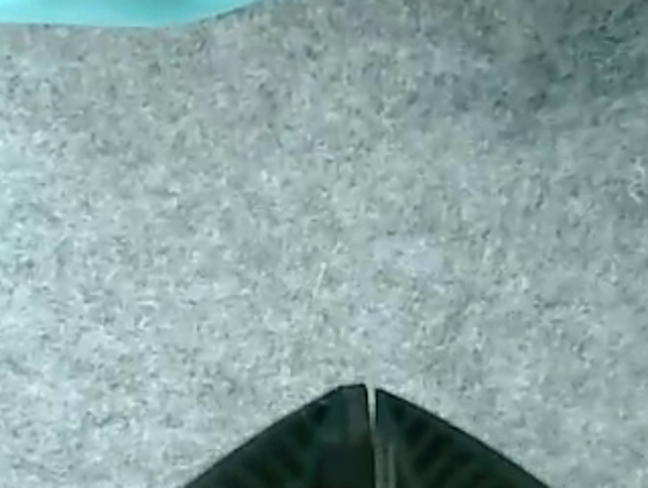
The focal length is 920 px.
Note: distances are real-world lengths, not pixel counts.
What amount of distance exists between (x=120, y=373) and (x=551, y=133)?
10.8cm

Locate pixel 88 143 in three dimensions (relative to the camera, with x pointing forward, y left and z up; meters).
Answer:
(0.193, 0.047, 0.020)

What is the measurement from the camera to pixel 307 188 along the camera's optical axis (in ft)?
0.62

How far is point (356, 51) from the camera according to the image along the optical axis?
0.590 ft

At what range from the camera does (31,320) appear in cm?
20.9

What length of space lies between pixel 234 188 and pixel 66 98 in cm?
3.7

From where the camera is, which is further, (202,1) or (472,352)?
(472,352)

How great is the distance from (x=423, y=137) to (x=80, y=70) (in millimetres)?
69

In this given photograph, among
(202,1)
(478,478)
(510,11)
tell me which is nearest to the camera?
(478,478)

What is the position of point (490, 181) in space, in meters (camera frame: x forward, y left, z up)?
(0.185, -0.034, 0.013)

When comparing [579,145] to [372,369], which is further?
[372,369]

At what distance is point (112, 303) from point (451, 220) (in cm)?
7.6

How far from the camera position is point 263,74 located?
0.18 m

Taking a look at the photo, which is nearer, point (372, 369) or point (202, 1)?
point (202, 1)

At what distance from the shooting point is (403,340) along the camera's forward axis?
20.0 centimetres

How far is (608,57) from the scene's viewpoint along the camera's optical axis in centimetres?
17.4

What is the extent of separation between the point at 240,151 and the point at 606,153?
0.243 feet

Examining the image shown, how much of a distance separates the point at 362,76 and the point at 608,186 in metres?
0.06

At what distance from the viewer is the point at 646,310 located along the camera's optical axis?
190 mm

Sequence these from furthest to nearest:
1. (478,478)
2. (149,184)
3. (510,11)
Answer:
(149,184) > (510,11) > (478,478)

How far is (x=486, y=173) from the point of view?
0.606 feet

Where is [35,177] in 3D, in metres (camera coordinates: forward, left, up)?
(0.197, 0.059, 0.014)

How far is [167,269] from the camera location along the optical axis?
0.659 feet
